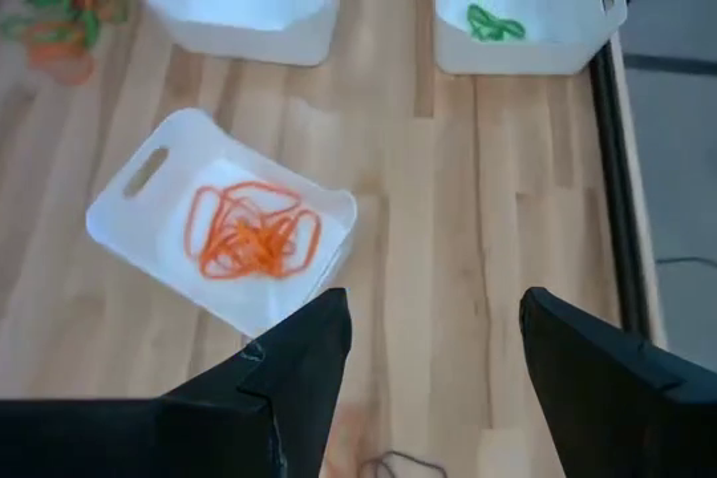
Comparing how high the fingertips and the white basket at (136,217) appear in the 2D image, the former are lower.
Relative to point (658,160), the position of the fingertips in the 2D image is lower.
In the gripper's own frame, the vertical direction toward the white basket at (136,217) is down.
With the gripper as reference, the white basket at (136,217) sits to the left.
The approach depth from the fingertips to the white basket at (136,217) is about 28.4 centimetres.
